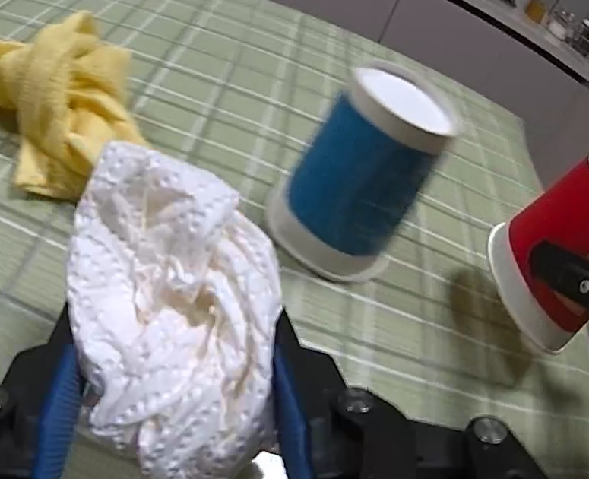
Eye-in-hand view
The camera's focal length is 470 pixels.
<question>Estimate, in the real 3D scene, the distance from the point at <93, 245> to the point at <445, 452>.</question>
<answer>8.5 centimeters</answer>
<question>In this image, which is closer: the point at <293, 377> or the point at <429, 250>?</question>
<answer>the point at <293, 377></answer>
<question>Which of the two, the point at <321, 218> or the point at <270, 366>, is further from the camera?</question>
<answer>the point at <321, 218></answer>
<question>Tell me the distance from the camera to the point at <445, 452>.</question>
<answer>7.7 centimeters</answer>
